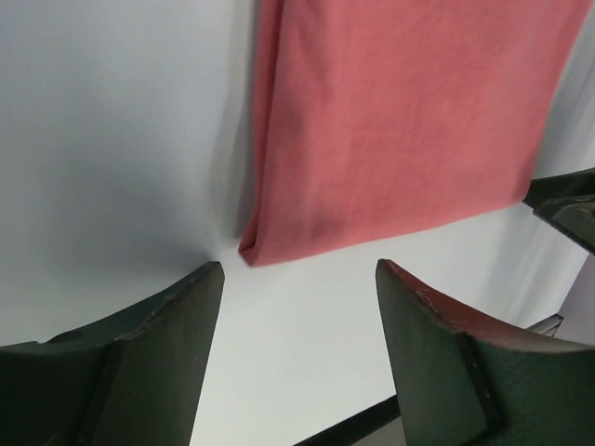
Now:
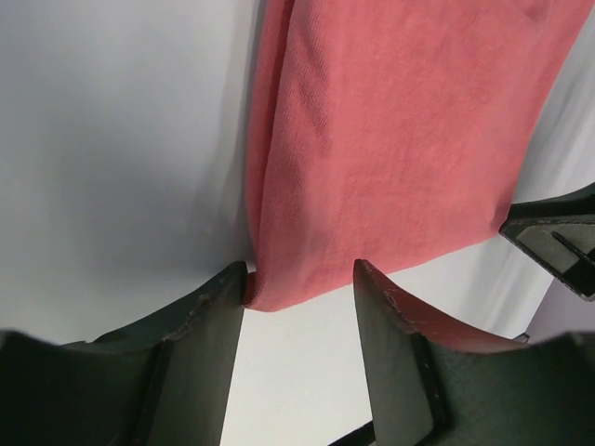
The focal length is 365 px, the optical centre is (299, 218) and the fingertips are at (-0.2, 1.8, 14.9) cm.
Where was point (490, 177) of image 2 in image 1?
[509, 139]
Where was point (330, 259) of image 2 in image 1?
[339, 214]
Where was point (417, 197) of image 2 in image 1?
[431, 155]
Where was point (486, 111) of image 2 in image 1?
[501, 62]
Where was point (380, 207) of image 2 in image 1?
[392, 164]
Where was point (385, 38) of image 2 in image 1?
out of view
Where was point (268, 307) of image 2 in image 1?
[268, 260]
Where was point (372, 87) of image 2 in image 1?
[378, 37]
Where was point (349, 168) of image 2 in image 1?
[356, 121]
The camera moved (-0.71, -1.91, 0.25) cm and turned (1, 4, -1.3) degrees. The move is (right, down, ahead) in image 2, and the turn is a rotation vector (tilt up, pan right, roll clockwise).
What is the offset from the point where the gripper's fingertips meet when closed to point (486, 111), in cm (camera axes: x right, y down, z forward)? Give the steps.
Match in image 1: (501, 62)
Lens distortion: small
With the camera's turn undone = (501, 62) rotated by (-1, -4, 1.3) degrees = (471, 79)
Disparity in y = 79 - 111 = -32 px
Pixels from centre = 79 - 218 = -139 px
Depth = (focal length · move down - pixels from centre · move ahead) / disparity = (365 · (-1.91) - (-139) · 0.25) / (-32) = (-697.15 - (-34.75)) / (-32) = -662.4 / (-32) = 20.7 cm
Right of the camera = (x - centre x) · depth / focal length = (486 - 299) · 20.7 / 365 = 10.6 cm
Down from the camera = (y - centre y) · depth / focal length = (111 - 218) · 20.7 / 365 = -6.1 cm
From the fingertips = (right, down, depth) - fingertips = (10.6, -6.1, 20.7) - (-0.2, 1.8, 14.9) = (10.8, -7.9, 5.8) cm
Is that point where the fingertips would close? no
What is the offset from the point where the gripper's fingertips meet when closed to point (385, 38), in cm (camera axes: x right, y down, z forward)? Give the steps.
Match in image 1: out of view, so can't triangulate
Depth ≈ 13.8 cm
Right of the camera = (x - centre x) · depth / focal length = (385 - 299) · 13.8 / 365 = 3.3 cm
Down from the camera = (y - centre y) · depth / focal length = (38 - 218) · 13.8 / 365 = -6.8 cm
From the fingertips = (right, down, depth) - fingertips = (3.3, -6.8, 13.8) - (-0.2, 1.8, 14.9) = (3.5, -8.6, -1.1) cm
Is that point where the fingertips would close? no
